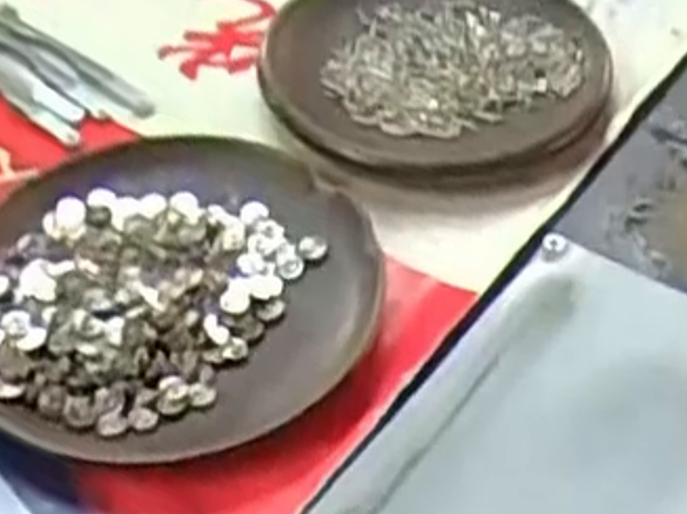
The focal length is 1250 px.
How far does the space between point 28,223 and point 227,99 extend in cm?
8.9

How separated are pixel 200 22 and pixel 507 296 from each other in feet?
0.572

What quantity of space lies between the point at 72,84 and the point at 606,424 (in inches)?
8.62

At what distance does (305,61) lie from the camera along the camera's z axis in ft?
1.400

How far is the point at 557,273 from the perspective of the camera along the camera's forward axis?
1.173ft

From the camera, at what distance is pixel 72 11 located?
1.537ft

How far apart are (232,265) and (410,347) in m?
0.057

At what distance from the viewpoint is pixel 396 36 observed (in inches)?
17.70

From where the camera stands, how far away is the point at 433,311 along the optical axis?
0.355 m

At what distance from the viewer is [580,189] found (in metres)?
0.396

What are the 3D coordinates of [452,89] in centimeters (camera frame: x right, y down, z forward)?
(3.7, -5.8, 42.6)

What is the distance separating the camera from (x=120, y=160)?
1.279ft

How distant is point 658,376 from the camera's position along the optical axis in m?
0.335

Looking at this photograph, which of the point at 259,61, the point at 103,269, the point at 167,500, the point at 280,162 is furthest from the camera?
the point at 259,61

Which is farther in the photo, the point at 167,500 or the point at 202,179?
the point at 202,179

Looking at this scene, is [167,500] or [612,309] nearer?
[167,500]

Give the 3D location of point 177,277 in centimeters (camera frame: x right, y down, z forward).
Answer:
(-4.6, 0.6, 35.1)

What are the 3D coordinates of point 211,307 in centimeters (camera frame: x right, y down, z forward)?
(-3.6, 1.4, 34.8)

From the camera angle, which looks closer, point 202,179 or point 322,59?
point 202,179

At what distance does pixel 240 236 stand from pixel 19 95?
0.112 m

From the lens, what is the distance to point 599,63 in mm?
428

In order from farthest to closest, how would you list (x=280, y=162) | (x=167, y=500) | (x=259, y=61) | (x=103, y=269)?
(x=259, y=61) → (x=280, y=162) → (x=103, y=269) → (x=167, y=500)

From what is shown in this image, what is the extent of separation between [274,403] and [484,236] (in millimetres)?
99
